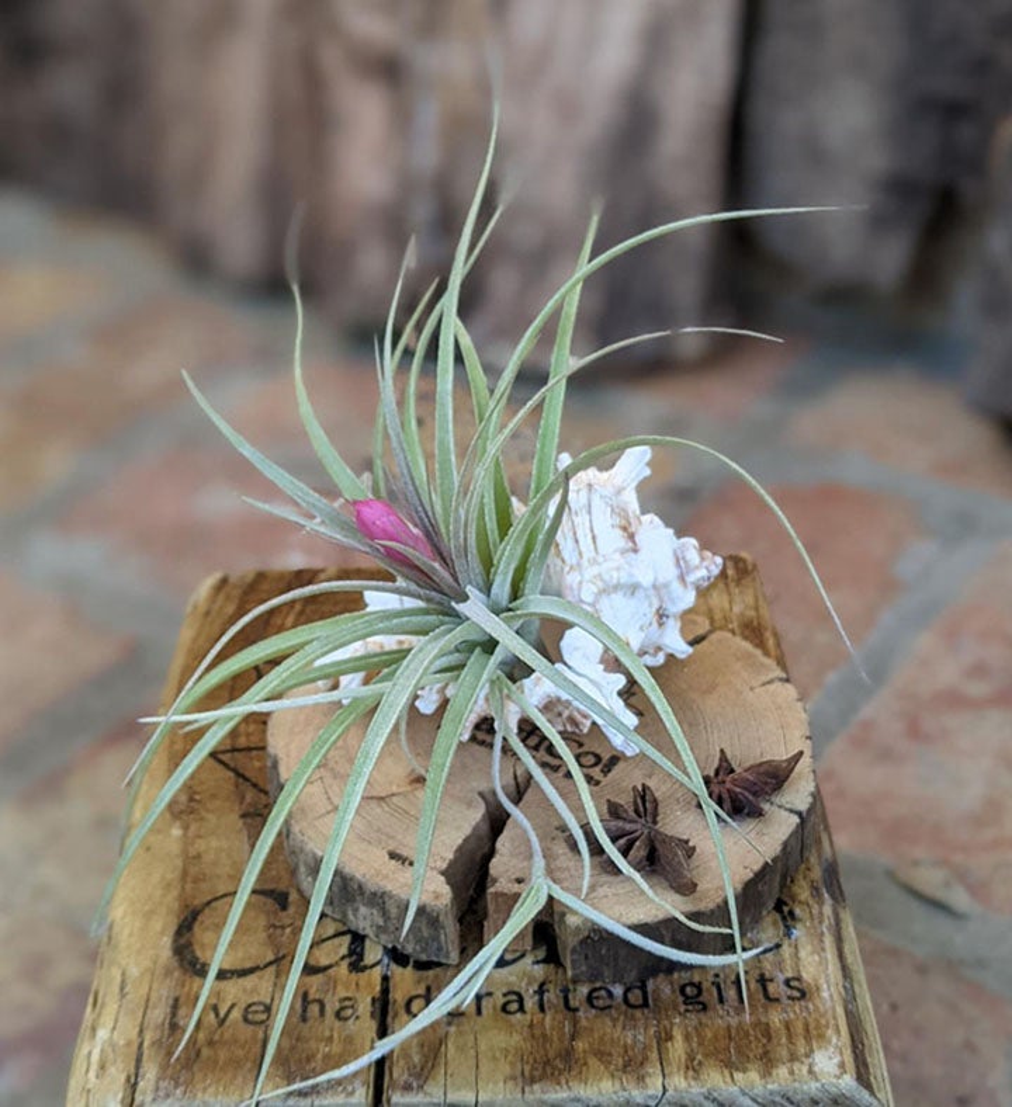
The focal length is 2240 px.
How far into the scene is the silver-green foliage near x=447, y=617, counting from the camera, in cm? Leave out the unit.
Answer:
51.9
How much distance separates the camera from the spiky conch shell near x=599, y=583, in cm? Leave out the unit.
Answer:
51.6
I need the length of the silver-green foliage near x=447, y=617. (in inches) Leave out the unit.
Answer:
8.4
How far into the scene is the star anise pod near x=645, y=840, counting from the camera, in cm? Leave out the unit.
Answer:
48.7
